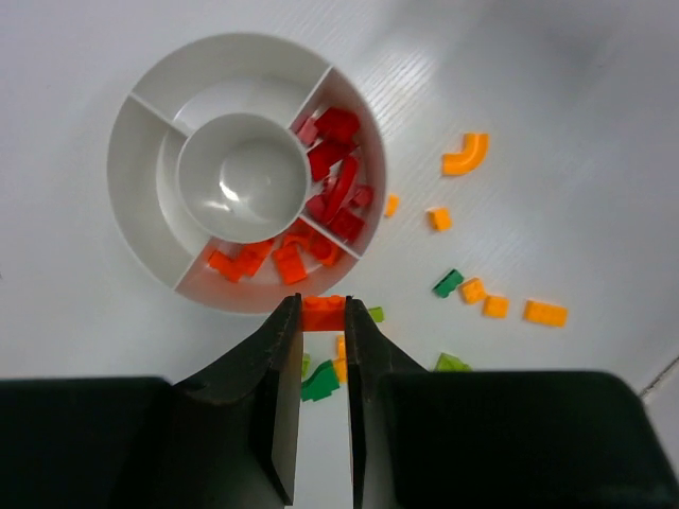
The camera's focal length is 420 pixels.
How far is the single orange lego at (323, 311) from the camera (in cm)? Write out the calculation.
Real size ≈ 1.2 cm
Edges: (323, 297), (323, 331)
Size in pixels = 331 − 297 = 34 px
Depth = focal length × real size / size in pixels = 420 × 1.2 / 34 = 14.8 cm
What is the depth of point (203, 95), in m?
0.269
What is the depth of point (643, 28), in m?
0.320
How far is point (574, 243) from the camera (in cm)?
33.9
